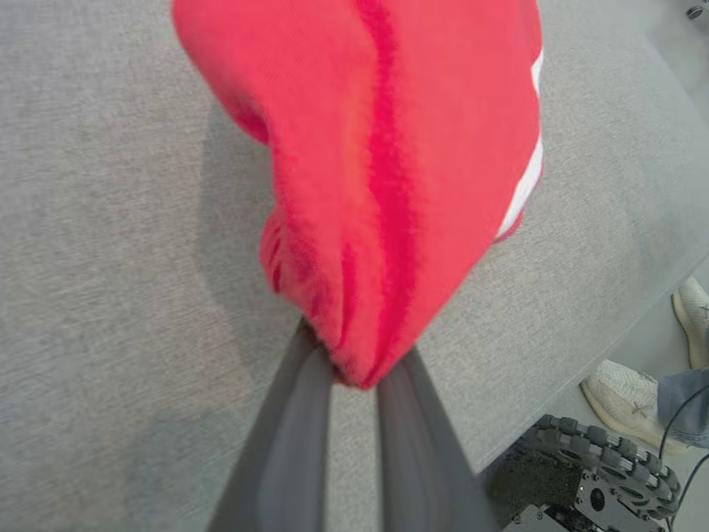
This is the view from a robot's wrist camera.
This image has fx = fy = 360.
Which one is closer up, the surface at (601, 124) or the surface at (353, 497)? The surface at (353, 497)
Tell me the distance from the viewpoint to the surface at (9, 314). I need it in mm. 114 mm
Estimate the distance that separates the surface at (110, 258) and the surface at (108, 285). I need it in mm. 10 mm
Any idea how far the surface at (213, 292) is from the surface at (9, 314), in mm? 67 mm
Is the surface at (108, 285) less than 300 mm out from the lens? Yes
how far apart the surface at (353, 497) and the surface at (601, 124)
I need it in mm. 342 mm
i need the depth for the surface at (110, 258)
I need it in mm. 130 mm
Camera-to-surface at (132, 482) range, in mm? 120 mm
